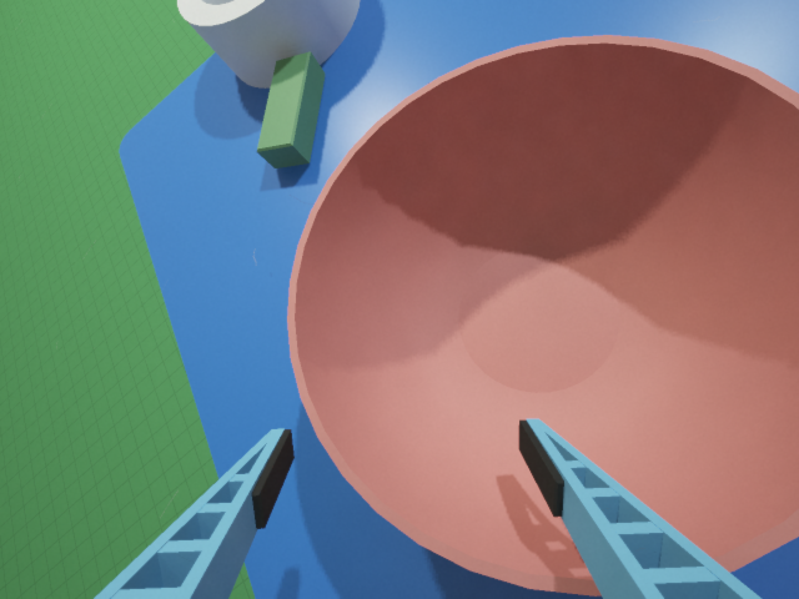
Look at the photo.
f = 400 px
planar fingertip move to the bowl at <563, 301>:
Right by 64 mm, up by 30 mm
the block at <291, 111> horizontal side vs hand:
Left
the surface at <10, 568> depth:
235 mm
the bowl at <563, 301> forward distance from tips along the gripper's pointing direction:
50 mm
